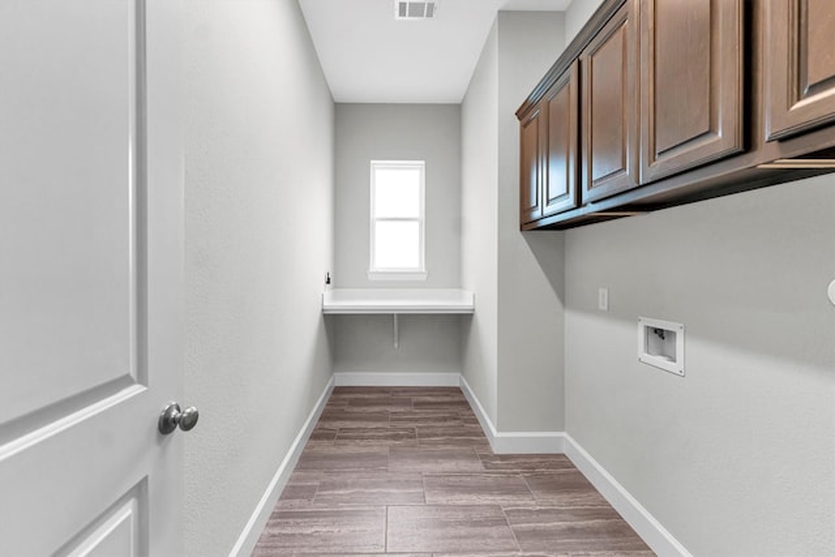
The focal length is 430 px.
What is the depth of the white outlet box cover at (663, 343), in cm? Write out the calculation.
Opposite edges: (640, 318), (683, 375)
Physical span ≈ 29.7 cm
Span in pixels = √((683 − 640)² + (375 − 318)²) = 71 px
Distance from the camera = focal length × physical span ÷ span in pixels = 430 × 29.7 ÷ 71 = 179.9 cm
